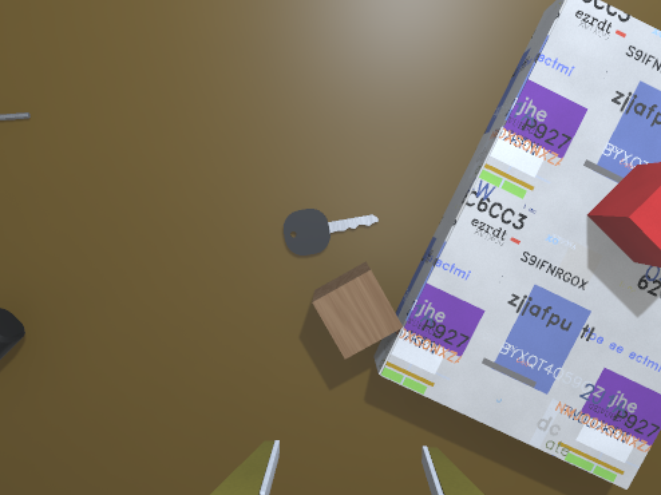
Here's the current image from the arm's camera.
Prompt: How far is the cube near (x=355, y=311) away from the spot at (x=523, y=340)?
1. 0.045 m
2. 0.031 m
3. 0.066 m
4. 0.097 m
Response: 4

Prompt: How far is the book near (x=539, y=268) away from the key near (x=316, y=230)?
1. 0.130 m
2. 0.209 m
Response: 1

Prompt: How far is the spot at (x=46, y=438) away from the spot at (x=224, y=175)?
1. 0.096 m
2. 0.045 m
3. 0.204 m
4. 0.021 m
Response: 3

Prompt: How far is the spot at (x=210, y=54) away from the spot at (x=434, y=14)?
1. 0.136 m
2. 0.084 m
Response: 1

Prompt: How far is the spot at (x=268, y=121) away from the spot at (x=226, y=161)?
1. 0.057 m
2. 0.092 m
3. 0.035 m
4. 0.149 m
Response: 3

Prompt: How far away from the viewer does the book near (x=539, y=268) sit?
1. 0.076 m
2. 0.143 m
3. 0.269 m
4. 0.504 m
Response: 3

